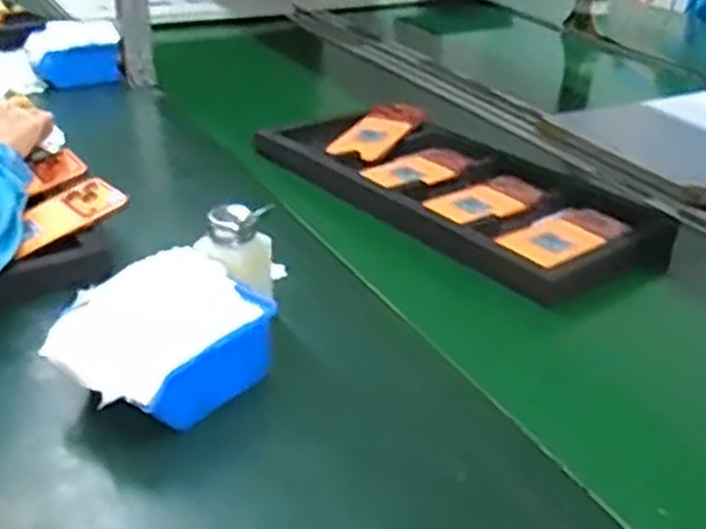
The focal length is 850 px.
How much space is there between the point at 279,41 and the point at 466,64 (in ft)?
2.113

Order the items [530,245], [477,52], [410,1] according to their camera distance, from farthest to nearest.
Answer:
[477,52]
[410,1]
[530,245]

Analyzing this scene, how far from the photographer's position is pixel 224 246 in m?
0.706

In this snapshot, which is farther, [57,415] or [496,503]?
[57,415]

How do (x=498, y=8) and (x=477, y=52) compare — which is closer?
(x=498, y=8)

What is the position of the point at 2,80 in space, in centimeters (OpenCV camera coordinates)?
(-54.0, -28.3, 131.0)

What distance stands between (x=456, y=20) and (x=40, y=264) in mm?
1467

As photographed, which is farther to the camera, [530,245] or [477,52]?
[477,52]

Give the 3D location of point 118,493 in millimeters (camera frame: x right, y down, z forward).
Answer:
(-160, 156, 576)

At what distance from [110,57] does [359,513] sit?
984 millimetres

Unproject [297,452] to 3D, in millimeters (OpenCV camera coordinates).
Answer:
(-40, 136, 613)

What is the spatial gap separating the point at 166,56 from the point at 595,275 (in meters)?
1.021

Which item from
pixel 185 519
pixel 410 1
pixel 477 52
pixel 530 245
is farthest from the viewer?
pixel 477 52

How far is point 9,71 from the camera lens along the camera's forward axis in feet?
4.341

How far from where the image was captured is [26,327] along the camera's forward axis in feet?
2.450

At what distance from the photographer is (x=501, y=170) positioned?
42.41 inches

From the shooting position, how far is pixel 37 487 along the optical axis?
573mm

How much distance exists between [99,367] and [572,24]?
143.4cm

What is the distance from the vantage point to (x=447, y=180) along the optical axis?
1.028 meters

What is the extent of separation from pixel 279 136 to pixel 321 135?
0.065m

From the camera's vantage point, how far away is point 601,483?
59.7 cm

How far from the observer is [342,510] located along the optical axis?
566mm

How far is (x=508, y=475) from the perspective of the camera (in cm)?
59.1
